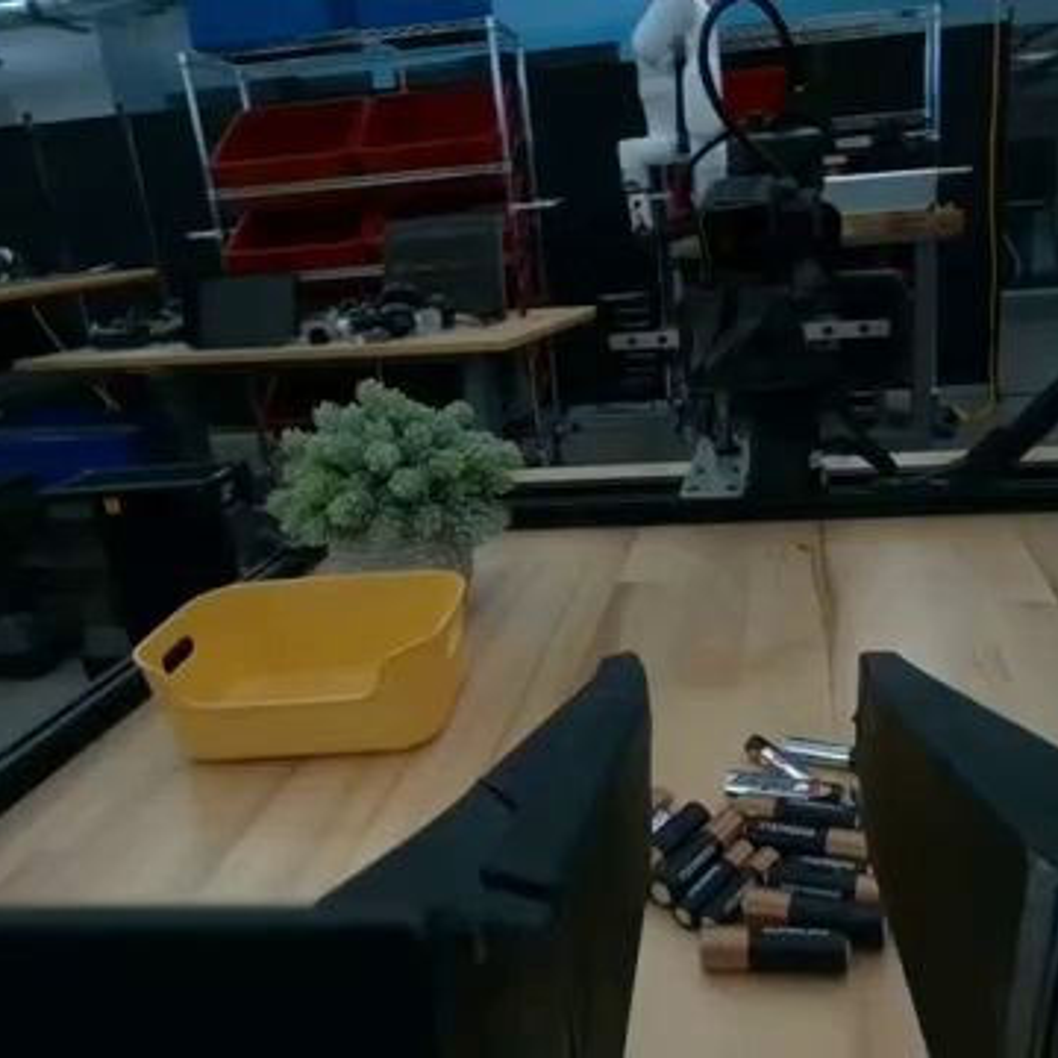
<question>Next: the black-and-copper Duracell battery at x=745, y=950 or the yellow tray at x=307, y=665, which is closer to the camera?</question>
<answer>That would be the black-and-copper Duracell battery.</answer>
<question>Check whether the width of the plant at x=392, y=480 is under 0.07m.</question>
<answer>No</answer>
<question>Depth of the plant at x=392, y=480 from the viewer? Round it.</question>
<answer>I'd say 57cm.</answer>
